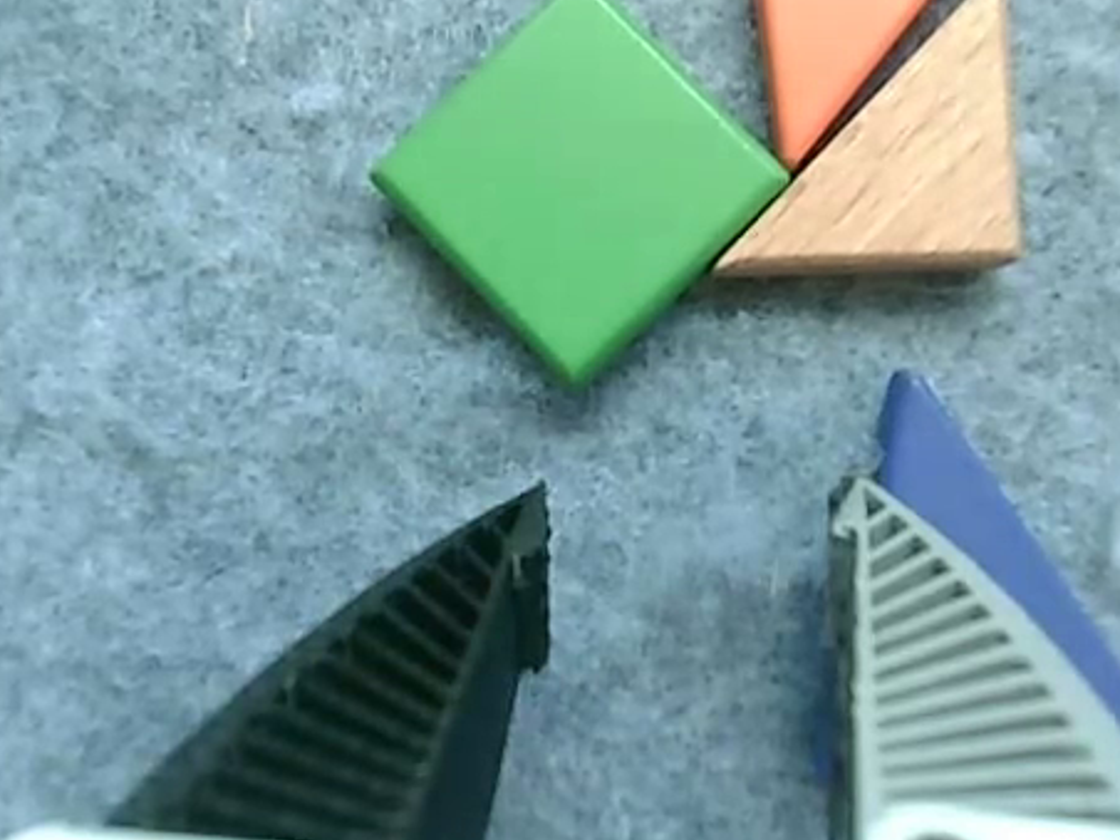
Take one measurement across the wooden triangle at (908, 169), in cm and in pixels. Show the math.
Physical size ≈ 2.4 cm
Edges: (854, 117), (1004, 262)
Apparent size = sqrt((1004 - 854)^2 + (262 - 117)^2) = 209 px
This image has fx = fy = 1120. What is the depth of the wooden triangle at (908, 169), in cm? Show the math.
Distance = focal length * physical size / apparent size = 1120 * 2.4 / 209 = 12.9 cm
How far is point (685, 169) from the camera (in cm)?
12.7
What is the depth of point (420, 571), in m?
0.108
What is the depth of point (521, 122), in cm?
12.9
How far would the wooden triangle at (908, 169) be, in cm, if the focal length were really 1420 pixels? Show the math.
Distance = focal length * physical size / apparent size = 1420 * 2.4 / 209 = 16.3 cm
